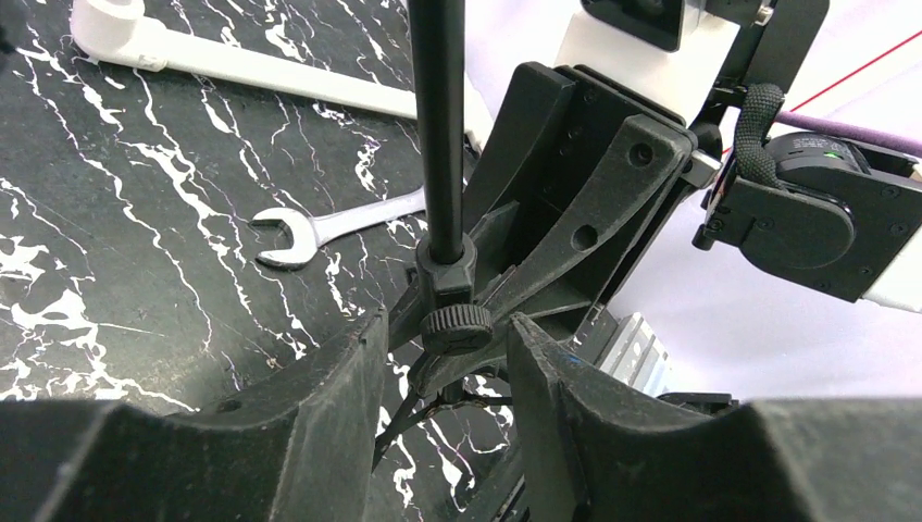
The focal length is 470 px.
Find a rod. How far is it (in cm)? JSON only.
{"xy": [446, 76], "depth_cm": 9.6}
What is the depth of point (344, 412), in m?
0.085
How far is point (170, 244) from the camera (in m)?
0.287
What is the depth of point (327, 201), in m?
0.383
